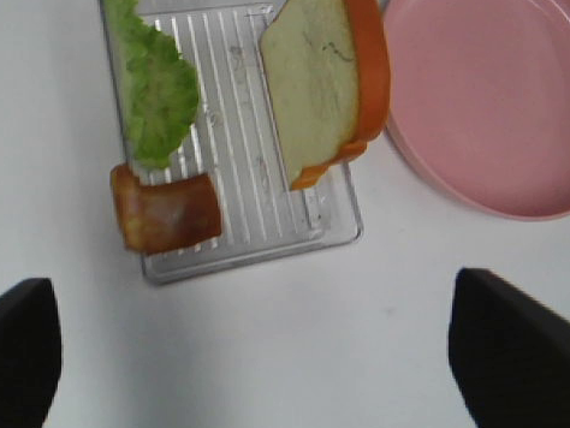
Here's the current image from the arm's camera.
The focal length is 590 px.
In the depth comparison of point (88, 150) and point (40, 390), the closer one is point (40, 390).
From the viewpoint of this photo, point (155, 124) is 15 inches away.
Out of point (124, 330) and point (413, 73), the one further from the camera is point (413, 73).
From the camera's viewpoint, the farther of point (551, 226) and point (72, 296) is point (551, 226).
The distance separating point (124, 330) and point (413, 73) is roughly 11 inches.
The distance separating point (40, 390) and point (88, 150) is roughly 11 inches.
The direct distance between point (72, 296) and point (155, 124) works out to 5 inches.
